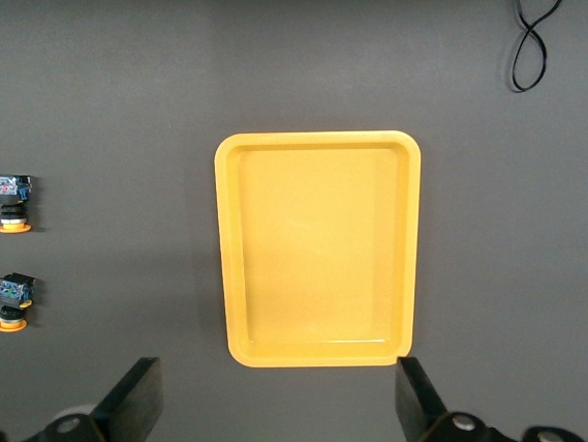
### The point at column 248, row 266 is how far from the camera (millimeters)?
Its depth is about 574 millimeters.

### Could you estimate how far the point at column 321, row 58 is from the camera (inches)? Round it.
The depth is 20 inches.

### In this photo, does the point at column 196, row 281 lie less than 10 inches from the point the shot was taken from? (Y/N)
N

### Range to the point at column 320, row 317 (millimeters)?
Somewhere near 590 millimeters.

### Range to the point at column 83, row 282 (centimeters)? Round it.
Looks like 59 centimeters.

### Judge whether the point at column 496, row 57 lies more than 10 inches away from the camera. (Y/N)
Y

